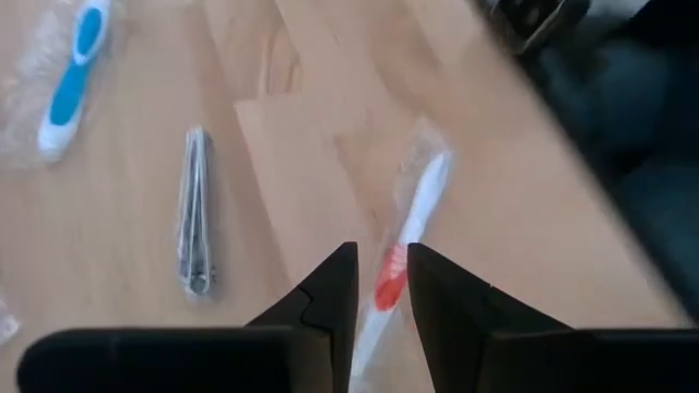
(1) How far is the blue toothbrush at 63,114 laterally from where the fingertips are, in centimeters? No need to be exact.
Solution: 15 to the left
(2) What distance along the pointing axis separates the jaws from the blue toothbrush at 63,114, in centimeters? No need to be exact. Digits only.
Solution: 7
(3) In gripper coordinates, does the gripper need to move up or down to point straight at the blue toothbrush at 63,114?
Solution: up
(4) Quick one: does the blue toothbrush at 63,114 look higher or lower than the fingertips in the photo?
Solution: higher
